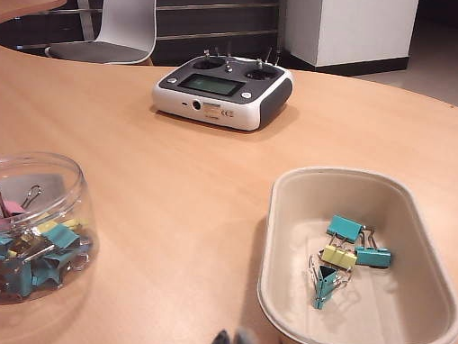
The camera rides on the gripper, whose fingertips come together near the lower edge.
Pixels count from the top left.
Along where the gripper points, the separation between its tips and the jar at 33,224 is 0.146 metres.
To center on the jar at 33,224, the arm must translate left.
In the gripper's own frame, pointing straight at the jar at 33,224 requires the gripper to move down.
